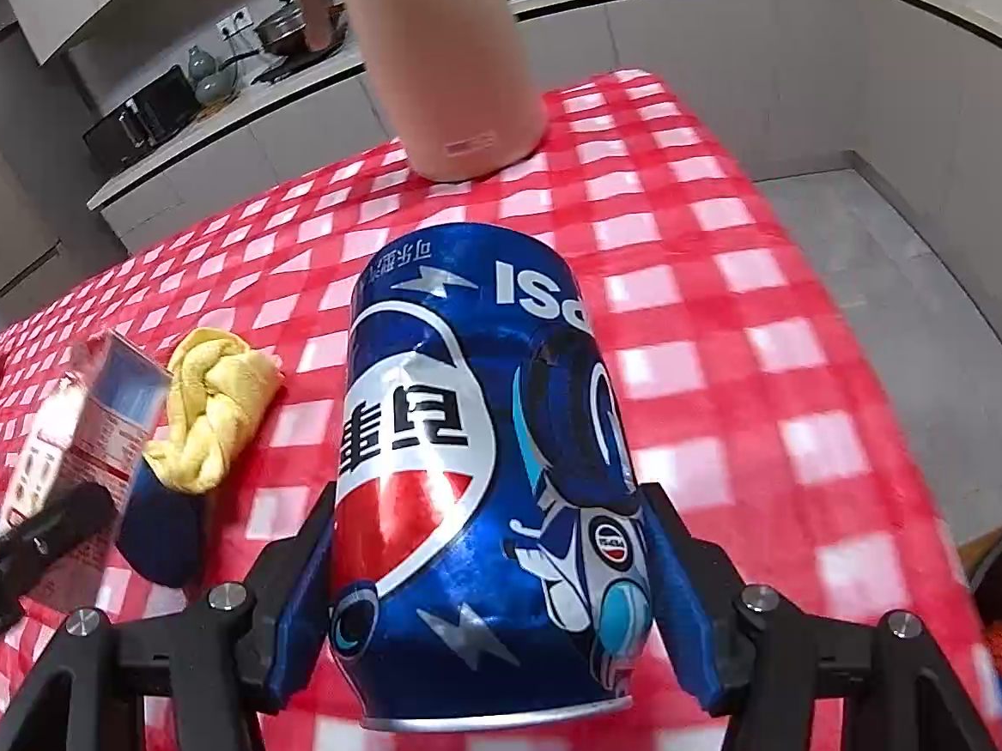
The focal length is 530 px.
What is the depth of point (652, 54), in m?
1.39
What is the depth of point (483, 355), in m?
0.10
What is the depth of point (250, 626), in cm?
7.2
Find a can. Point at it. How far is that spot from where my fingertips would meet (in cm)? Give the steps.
Where the fingertips would meet: pixel (494, 500), depth ≈ 12.9 cm
Can: pixel (492, 598), depth ≈ 7.7 cm
Forward = object depth − fingertip depth = 7.7 − 12.9 = -5.2 cm
Right of the fingertips ≈ -0.1 cm
Down from the fingertips ≈ 0.2 cm
Total distance = √(forward² + right² + down²) = √((-5.2)² + (-0.1)² + 0.2²) = 5.2 cm
